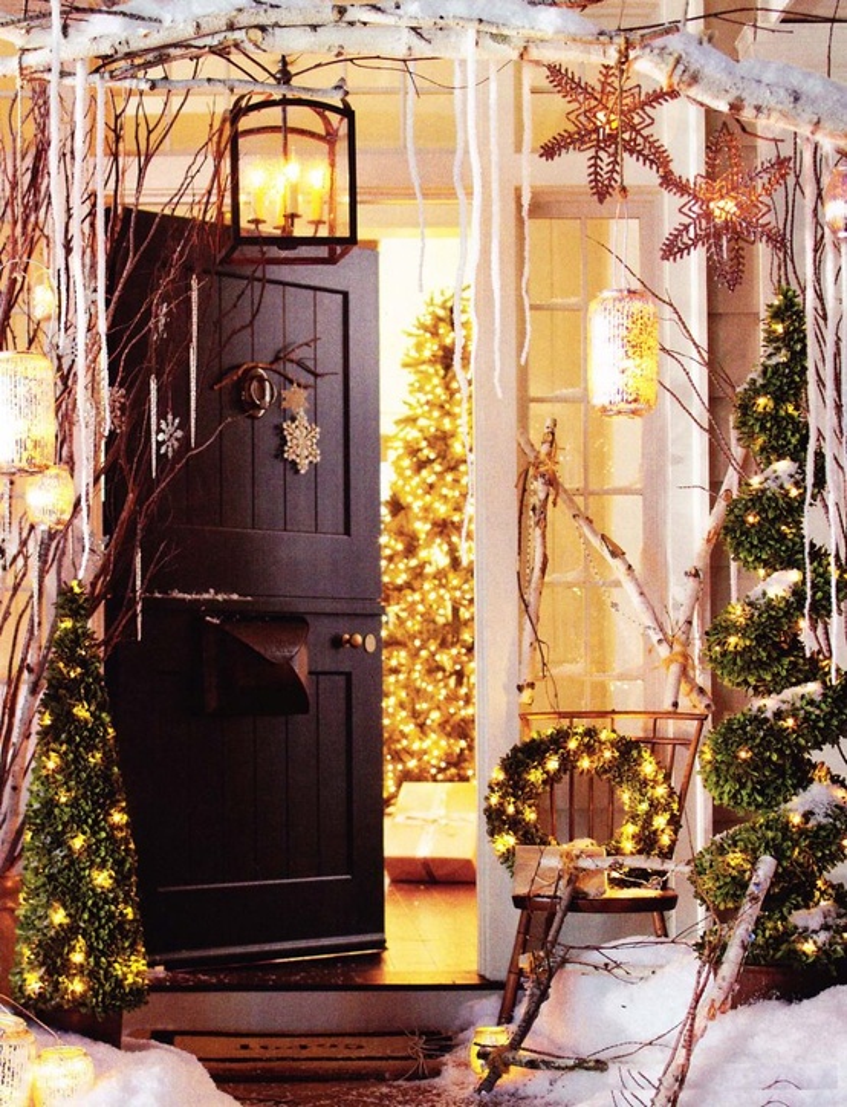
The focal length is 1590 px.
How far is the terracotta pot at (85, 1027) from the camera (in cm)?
387.7
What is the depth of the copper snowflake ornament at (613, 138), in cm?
330.3
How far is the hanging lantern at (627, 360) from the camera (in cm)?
363.5
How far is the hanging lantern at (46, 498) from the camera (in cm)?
442.2
